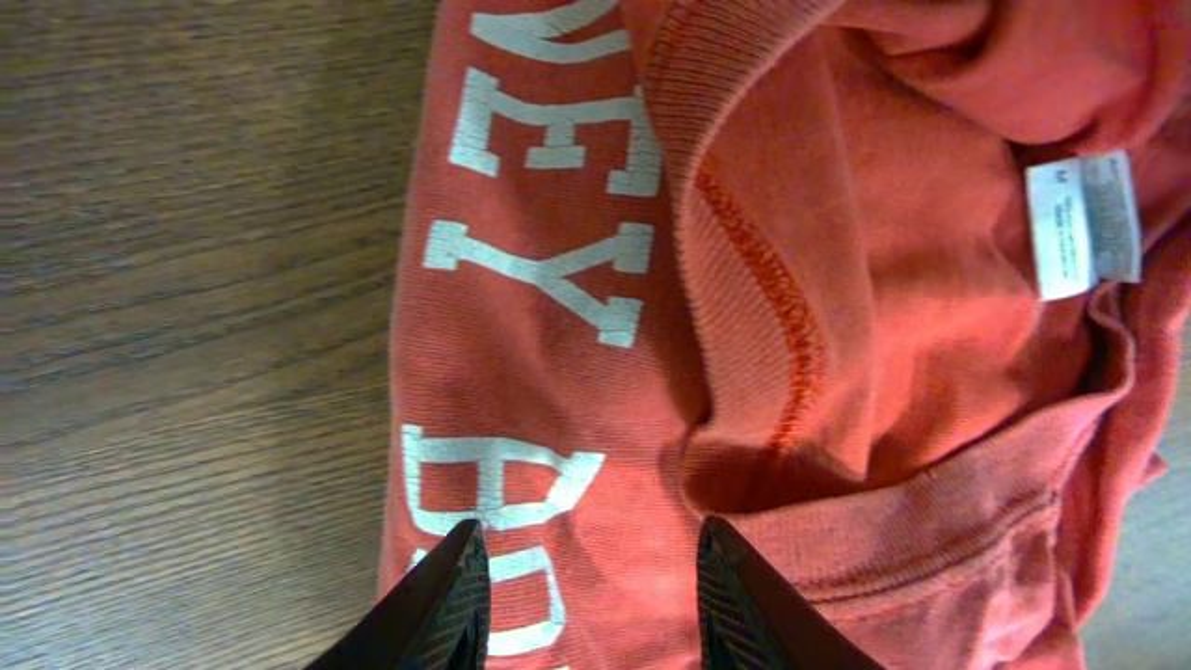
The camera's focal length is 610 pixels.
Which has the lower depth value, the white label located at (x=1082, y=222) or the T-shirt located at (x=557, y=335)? the T-shirt
